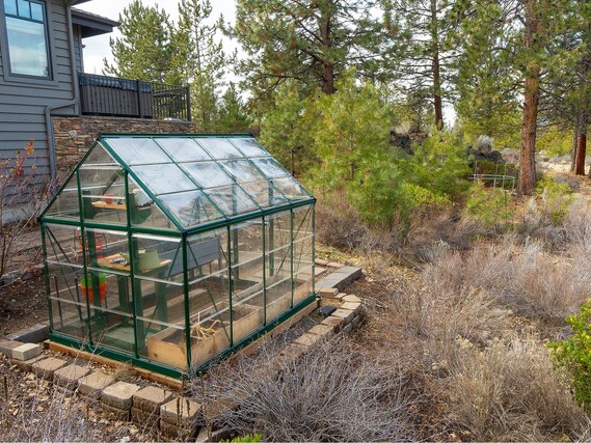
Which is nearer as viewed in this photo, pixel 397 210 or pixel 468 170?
pixel 397 210

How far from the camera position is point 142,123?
1159 cm

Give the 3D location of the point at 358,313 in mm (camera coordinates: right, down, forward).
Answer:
(865, 1265, 6109)

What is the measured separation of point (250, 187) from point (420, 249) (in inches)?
194

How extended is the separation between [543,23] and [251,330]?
450 inches

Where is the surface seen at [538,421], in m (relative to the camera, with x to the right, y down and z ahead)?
(1.98, 1.63, 3.67)

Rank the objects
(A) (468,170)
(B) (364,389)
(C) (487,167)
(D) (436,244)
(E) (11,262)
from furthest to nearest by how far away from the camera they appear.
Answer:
(C) (487,167) > (A) (468,170) > (D) (436,244) > (E) (11,262) > (B) (364,389)

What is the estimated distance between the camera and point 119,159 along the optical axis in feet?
13.5

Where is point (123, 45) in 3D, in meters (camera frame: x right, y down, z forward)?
(-10.37, -10.61, 26.49)

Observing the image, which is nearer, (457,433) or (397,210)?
(457,433)

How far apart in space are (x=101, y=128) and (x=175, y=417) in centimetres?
869

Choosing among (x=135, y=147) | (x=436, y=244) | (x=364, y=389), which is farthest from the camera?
(x=436, y=244)

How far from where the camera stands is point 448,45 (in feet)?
40.6

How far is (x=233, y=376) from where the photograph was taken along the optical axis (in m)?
3.93

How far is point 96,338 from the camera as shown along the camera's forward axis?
4517 millimetres

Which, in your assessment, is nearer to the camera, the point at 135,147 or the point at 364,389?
the point at 364,389

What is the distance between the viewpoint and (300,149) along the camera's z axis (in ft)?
48.0

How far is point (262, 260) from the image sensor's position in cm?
496

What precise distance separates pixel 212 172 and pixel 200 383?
7.30 feet

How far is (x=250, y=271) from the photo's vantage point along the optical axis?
4907 mm

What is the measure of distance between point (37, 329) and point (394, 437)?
4.12 m

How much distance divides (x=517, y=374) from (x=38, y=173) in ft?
31.4

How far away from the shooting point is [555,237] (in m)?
9.77
